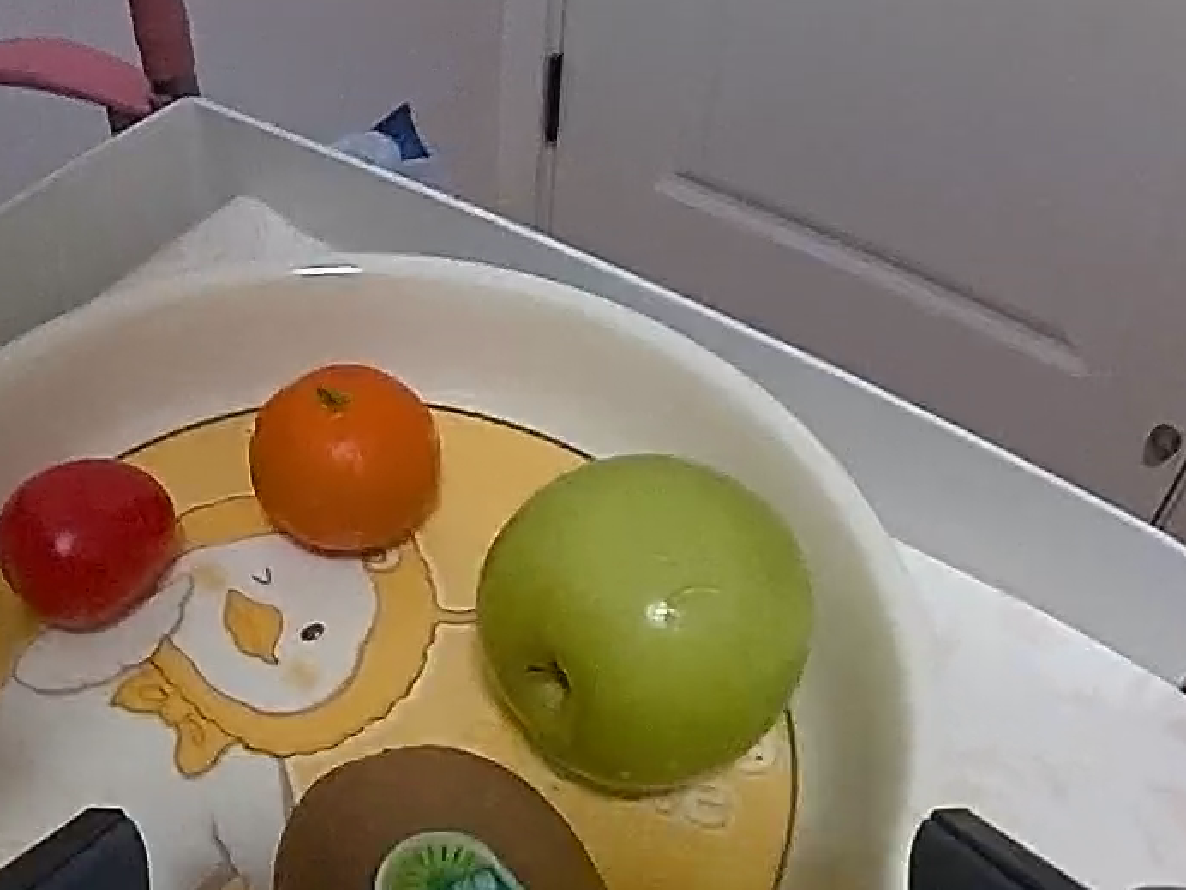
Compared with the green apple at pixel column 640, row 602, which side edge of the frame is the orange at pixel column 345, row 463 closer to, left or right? left
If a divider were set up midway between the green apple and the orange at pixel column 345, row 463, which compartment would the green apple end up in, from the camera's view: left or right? right
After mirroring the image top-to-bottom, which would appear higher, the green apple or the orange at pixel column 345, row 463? the green apple
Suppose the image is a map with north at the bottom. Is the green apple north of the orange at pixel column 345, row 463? yes
